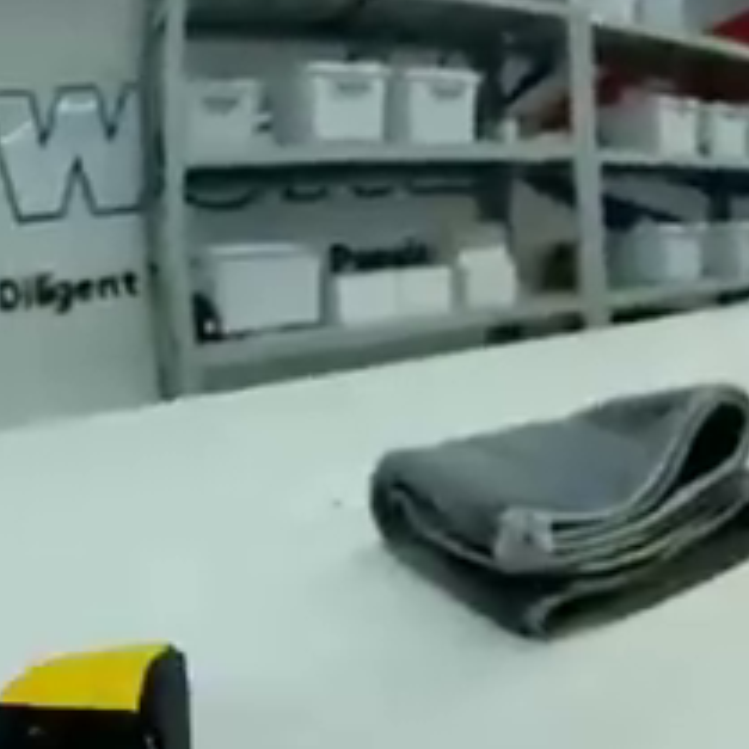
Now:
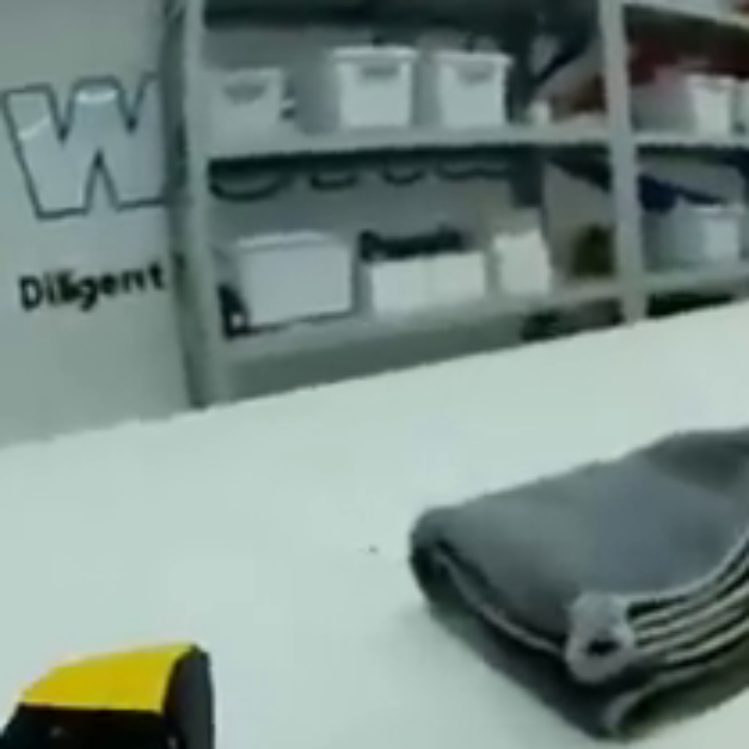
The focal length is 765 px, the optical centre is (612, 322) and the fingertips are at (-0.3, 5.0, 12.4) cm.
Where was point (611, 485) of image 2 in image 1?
[548, 439]
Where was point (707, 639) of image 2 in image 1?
[620, 555]
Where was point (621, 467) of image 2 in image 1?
[558, 426]
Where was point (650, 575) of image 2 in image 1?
[573, 502]
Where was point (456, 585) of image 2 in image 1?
[408, 517]
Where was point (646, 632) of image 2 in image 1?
[565, 544]
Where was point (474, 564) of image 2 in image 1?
[424, 495]
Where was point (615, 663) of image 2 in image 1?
[534, 562]
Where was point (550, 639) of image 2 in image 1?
[483, 552]
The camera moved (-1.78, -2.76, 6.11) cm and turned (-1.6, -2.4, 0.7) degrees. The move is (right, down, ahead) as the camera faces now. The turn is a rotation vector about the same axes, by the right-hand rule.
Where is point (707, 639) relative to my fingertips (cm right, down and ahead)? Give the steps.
Match in image 1: (620, 555)
Lens distortion: too large to triangulate
Estimated depth ≈ 28.2 cm
Right of the camera ≈ 3.8 cm
Down from the camera ≈ 12.5 cm
From the fingertips = (right, down, depth) - fingertips = (3.8, 12.5, 28.2) - (-0.3, 5.0, 12.4) = (4.1, 7.5, 15.8) cm
If I closed now, would that point be between the fingertips? no
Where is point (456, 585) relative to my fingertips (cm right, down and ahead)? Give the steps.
Match in image 1: (408, 517)
Lens distortion: large, but it mostly cancels out here
Corrected for the turn = (408, 517) rotated by (1.6, 2.4, -0.7) degrees = (445, 495)
Shift in y = 495 - 585 = -90 px
Pixels from centre = 495 - 322 = 173 px
Depth = (focal length × move down - pixels from centre × move ahead) / shift = (765 × (-2.76) - 173 × 6.11) / (-90) = (-2111.4 - 1057.03) / (-90) = -3168.43 / (-90) = 35.2 cm
Right of the camera ≈ -7.6 cm
Down from the camera ≈ 12.8 cm
From the fingertips = (right, down, depth) - fingertips = (-7.6, 12.8, 35.2) - (-0.3, 5.0, 12.4) = (-7.3, 7.8, 22.8) cm
If I closed now, would that point be between the fingertips? no
